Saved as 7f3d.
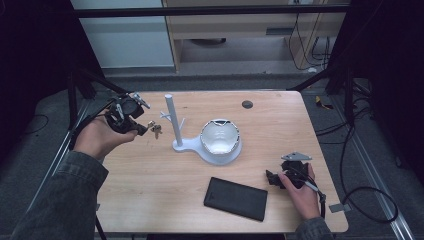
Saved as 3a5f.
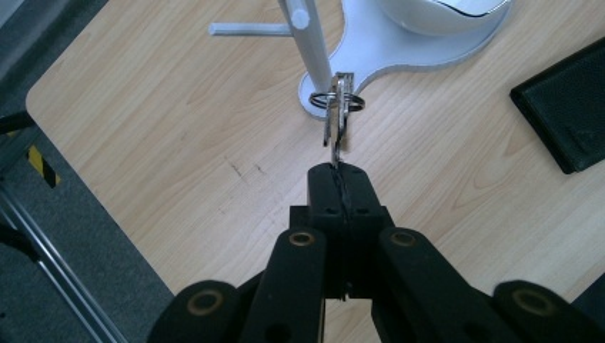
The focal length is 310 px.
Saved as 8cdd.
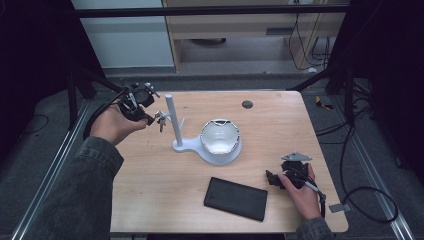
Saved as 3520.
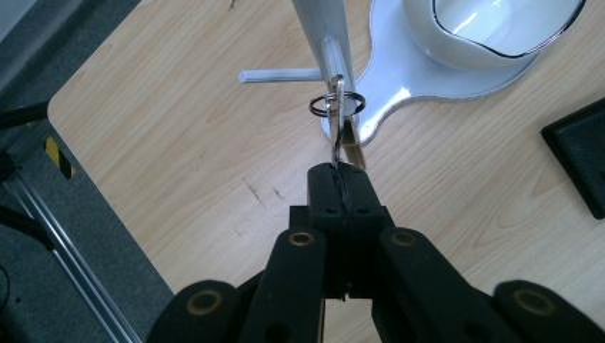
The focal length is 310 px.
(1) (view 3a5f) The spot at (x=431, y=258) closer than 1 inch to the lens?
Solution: no
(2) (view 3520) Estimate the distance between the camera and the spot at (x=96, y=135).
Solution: about 15.3 inches
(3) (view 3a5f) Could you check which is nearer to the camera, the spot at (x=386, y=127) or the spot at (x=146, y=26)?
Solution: the spot at (x=386, y=127)
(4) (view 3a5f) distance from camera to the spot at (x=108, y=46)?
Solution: about 15.3 inches
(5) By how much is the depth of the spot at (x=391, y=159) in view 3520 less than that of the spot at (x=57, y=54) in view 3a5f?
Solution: 34.2 inches
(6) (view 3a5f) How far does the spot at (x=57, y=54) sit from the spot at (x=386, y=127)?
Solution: about 55.4 inches
